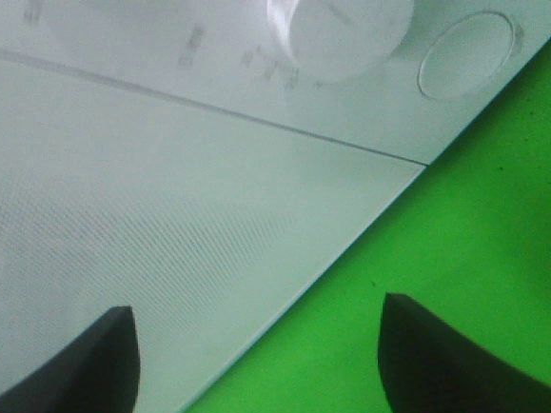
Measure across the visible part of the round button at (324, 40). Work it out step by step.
True size ≈ 3.1 cm
Edges: (279, 40), (401, 40)
Size in the image = 401 − 279 = 122 px
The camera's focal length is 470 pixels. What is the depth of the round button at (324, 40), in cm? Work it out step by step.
Distance from the camera = focal length × true size ÷ size in the image = 470 × 3.1 ÷ 122 = 11.9 cm
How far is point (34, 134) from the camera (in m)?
0.142
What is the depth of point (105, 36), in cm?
12.3
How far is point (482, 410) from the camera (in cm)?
7.8
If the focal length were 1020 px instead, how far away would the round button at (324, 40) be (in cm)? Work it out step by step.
Distance from the camera = focal length × true size ÷ size in the image = 1020 × 3.1 ÷ 122 = 25.9 cm
